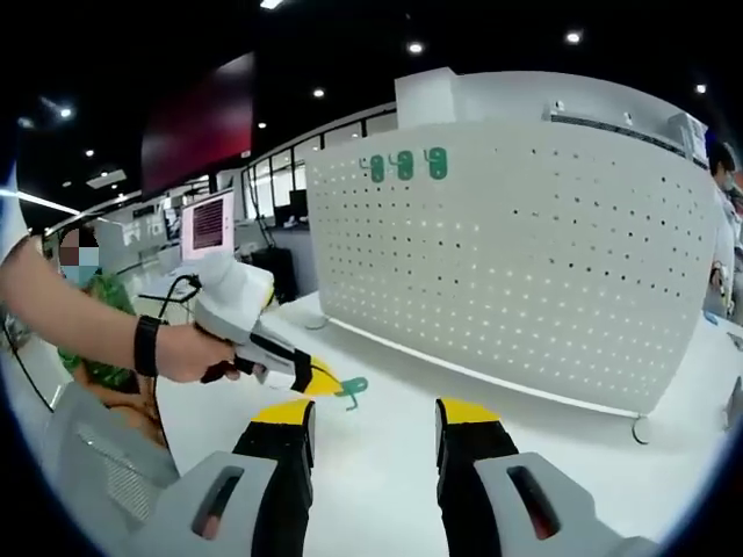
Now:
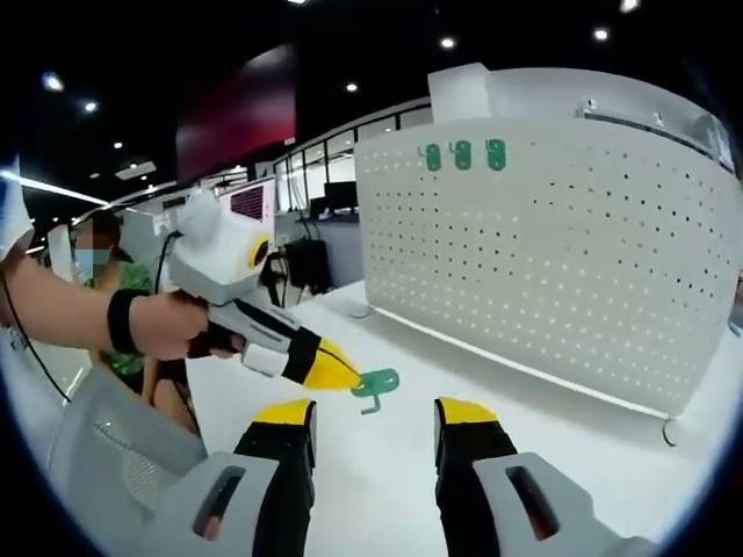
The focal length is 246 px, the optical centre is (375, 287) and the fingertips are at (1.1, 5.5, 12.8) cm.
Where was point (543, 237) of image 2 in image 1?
[502, 245]
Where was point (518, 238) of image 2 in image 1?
[469, 247]
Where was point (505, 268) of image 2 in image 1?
[456, 277]
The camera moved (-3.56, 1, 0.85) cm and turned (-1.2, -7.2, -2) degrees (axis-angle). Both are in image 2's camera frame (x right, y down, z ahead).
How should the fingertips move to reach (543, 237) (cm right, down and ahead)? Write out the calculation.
Match in image 1: (502, 245)
Lens distortion: too large to triangulate
Depth ≈ 25.5 cm
Right of the camera ≈ 21.4 cm
Down from the camera ≈ -6.4 cm
Offset = (right, down, depth) - fingertips = (21.4, -6.4, 25.5) - (1.1, 5.5, 12.8) = (20.3, -11.9, 12.7) cm
Between the fingers? no
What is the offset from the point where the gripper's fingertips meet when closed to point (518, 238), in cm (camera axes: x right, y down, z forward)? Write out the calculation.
Match in image 1: (469, 247)
Lens distortion: too large to triangulate
Depth ≈ 28.3 cm
Right of the camera ≈ 19.0 cm
Down from the camera ≈ -6.5 cm
Offset = (right, down, depth) - fingertips = (19.0, -6.5, 28.3) - (1.1, 5.5, 12.8) = (17.9, -12.0, 15.5) cm
Between the fingers? no
